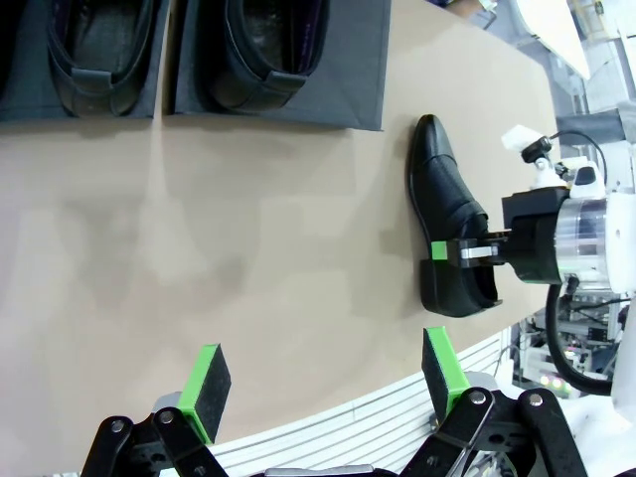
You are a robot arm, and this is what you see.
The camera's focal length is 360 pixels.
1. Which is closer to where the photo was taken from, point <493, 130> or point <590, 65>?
point <493, 130>
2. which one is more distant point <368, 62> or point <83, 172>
point <368, 62>
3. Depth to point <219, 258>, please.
13.7 in
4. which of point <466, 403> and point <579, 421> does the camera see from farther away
point <579, 421>
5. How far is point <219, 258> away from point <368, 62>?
9.9 in
